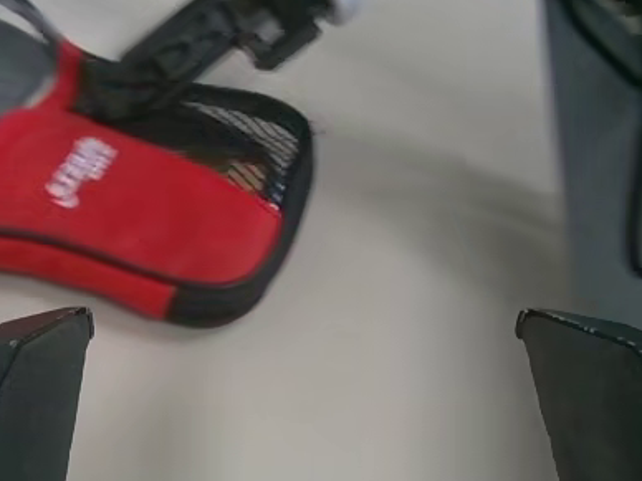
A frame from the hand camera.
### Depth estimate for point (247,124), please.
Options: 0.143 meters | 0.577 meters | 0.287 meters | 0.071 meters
0.287 meters

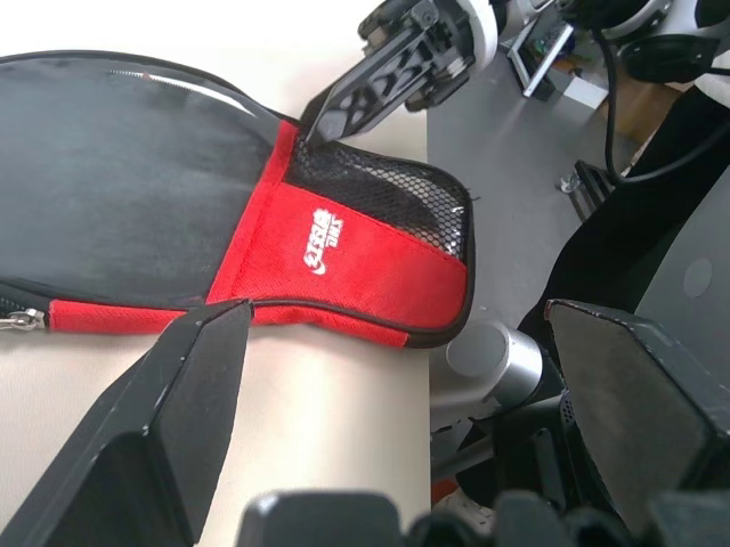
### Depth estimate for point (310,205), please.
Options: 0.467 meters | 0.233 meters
0.233 meters

